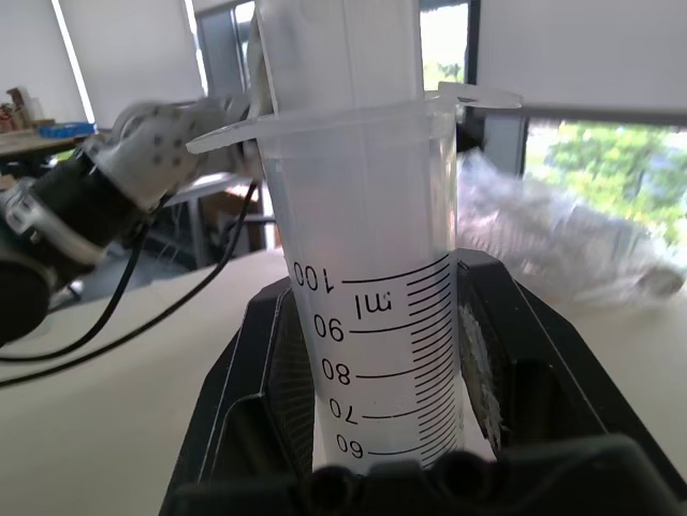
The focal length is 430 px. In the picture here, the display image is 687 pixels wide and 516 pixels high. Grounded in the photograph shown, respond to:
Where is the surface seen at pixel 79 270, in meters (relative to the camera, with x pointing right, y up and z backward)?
(-0.165, -0.008, -0.272)

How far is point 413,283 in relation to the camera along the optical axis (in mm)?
76

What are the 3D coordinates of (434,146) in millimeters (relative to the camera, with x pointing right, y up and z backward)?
(17, 19, -73)

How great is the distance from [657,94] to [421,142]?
0.788 meters

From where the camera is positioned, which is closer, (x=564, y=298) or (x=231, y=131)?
(x=231, y=131)

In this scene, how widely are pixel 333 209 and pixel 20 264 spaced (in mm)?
257

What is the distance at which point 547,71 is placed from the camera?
0.782 metres

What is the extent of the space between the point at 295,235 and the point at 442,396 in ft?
0.150

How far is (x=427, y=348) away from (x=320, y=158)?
0.135 feet

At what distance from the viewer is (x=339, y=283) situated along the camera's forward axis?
3.00 inches

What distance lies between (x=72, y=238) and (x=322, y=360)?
23.9 centimetres

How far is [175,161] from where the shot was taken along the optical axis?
10.73 inches

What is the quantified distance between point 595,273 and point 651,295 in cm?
6.9

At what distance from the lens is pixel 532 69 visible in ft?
2.634

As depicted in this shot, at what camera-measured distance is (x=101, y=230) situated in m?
0.269

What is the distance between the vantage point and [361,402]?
85 mm

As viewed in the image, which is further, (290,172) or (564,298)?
(564,298)

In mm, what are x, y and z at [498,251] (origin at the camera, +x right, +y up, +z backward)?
(189, 8, -495)

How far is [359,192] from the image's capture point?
0.071 metres

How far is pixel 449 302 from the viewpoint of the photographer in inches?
3.26
